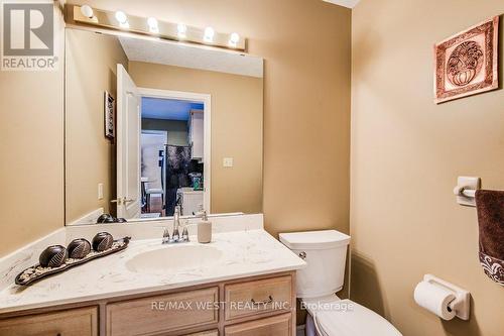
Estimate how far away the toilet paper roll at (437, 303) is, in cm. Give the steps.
Edge pixels: (414, 290), (455, 314)
Physical size: about 21.9 cm
Size in pixels = sqrt((455 - 414)^2 + (314 - 290)^2) = 48 px
Focal length: about 230 px
Depth = focal length * physical size / size in pixels = 230 * 21.9 / 48 = 104.9 cm
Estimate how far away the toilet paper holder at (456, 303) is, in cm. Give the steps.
Edge pixels: (427, 273), (468, 319)
Physical size: about 27.2 cm
Size in pixels = sqrt((468 - 427)^2 + (319 - 273)^2) = 62 px
Depth = focal length * physical size / size in pixels = 230 * 27.2 / 62 = 100.9 cm
